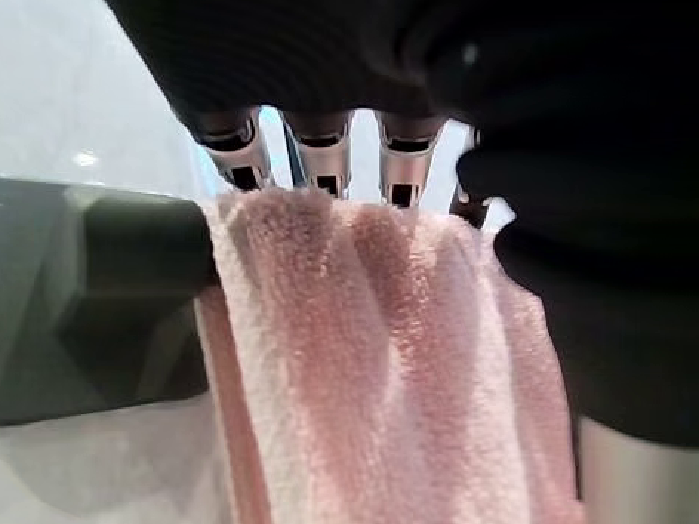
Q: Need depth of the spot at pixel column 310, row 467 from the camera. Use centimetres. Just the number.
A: 10
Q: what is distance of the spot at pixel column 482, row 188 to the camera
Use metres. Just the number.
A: 0.07
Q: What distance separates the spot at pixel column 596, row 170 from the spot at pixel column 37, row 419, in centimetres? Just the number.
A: 15
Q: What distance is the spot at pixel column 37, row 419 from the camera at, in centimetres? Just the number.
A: 13
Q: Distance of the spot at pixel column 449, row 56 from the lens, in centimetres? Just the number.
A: 6
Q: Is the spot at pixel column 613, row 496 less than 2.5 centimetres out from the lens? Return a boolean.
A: False
